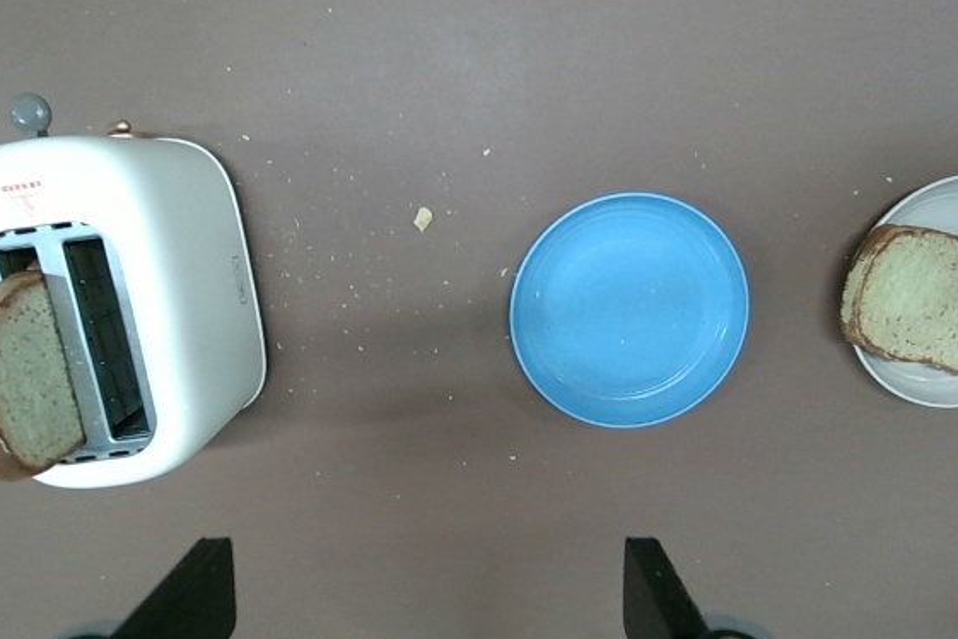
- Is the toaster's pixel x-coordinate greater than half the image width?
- no
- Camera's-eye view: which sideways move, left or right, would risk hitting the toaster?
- left
